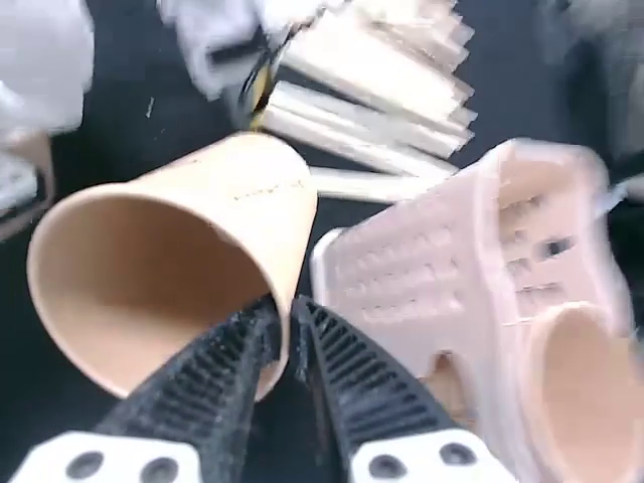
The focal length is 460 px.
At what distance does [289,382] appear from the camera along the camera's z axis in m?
0.29

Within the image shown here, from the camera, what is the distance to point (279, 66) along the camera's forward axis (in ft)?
1.12

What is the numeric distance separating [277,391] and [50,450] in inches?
8.80

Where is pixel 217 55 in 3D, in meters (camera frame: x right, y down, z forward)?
(-0.068, -0.124, 0.319)

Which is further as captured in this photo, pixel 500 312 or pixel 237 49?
pixel 237 49

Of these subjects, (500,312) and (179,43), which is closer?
(500,312)

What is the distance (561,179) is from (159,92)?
0.796 feet

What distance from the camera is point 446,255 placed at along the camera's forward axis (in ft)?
0.66

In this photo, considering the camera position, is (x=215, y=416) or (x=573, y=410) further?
(x=573, y=410)

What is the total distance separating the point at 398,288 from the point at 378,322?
1.04 inches

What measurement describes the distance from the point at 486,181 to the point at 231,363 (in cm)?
13.0

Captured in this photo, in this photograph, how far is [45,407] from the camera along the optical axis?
23.1 cm

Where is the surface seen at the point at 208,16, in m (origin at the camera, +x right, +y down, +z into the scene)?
(-0.076, -0.154, 0.323)

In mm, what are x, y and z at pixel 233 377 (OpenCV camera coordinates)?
(-18, 31, 99)

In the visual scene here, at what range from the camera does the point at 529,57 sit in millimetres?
491

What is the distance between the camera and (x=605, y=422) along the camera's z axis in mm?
198

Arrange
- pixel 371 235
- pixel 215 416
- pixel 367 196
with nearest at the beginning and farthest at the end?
1. pixel 215 416
2. pixel 371 235
3. pixel 367 196

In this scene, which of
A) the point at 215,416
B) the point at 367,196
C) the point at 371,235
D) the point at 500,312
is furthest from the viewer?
the point at 367,196

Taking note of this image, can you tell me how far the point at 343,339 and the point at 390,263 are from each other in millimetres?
135

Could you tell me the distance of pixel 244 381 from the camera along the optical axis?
99 millimetres

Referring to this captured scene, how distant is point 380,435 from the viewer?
8.4 cm

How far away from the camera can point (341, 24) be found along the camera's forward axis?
14.86 inches

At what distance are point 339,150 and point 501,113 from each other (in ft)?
0.65
